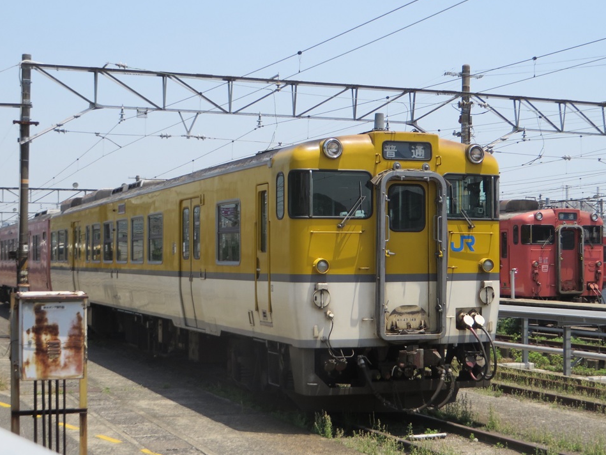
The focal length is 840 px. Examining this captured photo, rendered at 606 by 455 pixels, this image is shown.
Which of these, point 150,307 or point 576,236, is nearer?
point 150,307

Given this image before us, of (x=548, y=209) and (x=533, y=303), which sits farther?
(x=548, y=209)

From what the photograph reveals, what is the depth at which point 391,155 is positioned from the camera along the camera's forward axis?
29.6 ft

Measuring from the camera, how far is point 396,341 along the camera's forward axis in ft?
28.5

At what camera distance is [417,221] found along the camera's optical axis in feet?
29.8

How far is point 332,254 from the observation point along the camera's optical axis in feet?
28.4

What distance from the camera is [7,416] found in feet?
28.5

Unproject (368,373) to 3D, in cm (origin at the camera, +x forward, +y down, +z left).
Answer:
(867, 150, -67)

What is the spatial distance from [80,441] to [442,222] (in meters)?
4.71

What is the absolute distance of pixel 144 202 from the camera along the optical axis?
45.4ft

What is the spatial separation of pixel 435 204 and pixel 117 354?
368 inches

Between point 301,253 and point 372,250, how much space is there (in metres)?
0.81

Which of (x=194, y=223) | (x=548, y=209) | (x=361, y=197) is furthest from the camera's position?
(x=548, y=209)

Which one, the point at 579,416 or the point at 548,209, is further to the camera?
the point at 548,209

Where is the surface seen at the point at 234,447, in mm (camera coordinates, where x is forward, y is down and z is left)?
(8046, 2097, 651)

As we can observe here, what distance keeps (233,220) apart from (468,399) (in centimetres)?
374

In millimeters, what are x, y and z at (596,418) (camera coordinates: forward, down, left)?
(9461, 2153, -3307)

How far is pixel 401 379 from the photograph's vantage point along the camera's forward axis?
904 cm

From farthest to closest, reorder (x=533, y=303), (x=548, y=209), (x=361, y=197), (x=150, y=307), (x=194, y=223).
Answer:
(x=548, y=209) → (x=533, y=303) → (x=150, y=307) → (x=194, y=223) → (x=361, y=197)

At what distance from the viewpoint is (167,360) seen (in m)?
15.2

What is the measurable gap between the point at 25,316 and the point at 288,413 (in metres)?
4.69

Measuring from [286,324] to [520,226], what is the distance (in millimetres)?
15916

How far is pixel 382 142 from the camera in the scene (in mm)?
9024
